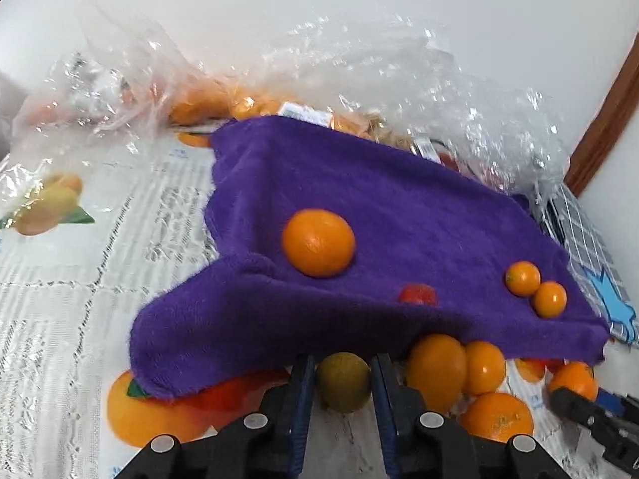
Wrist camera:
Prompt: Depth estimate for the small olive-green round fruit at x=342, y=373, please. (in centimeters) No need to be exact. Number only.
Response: 12

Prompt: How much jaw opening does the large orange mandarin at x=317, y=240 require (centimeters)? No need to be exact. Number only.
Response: 4

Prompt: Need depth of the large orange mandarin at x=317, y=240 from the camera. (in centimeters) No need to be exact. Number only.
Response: 16

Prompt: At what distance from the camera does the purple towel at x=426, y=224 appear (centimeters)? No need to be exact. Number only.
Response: 27

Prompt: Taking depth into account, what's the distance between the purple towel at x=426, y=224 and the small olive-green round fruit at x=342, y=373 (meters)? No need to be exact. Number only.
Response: 0.19

